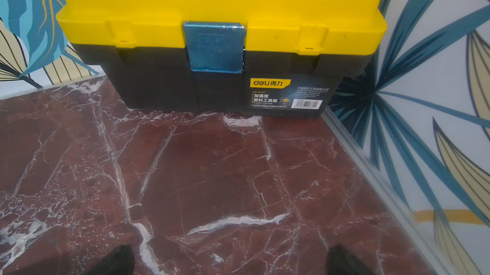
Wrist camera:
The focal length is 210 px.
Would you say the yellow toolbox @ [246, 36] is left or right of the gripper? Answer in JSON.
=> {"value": "right"}
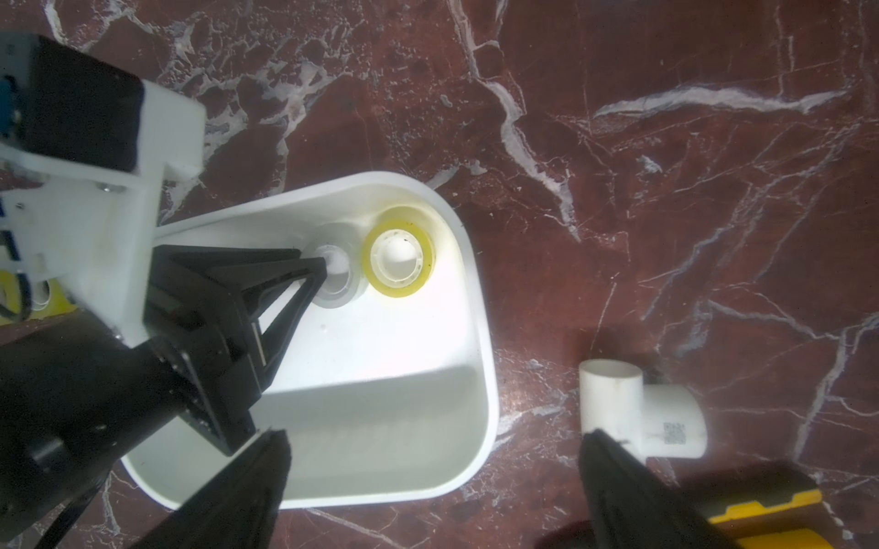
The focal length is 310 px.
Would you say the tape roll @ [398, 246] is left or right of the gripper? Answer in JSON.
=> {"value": "left"}
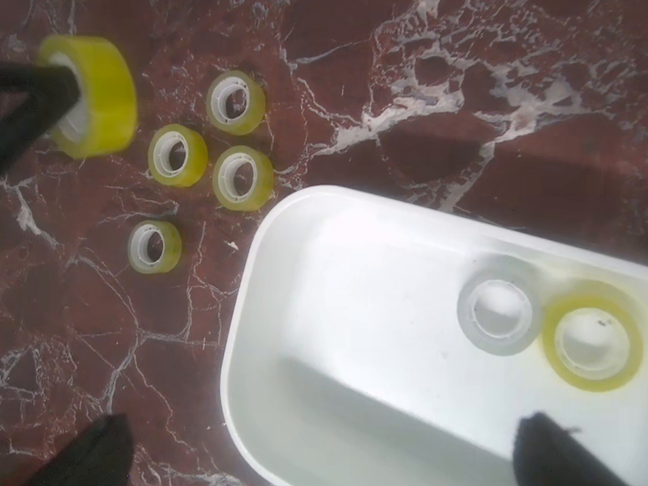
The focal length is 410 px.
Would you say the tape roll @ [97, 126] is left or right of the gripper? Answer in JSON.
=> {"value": "left"}
